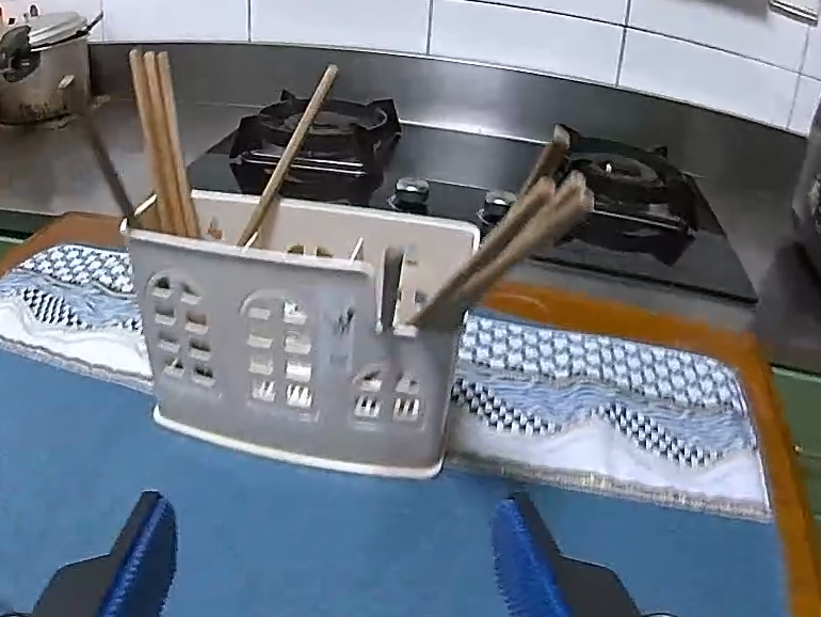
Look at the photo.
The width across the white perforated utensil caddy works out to 184 millimeters.
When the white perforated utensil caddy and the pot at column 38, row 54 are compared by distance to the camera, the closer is the white perforated utensil caddy.
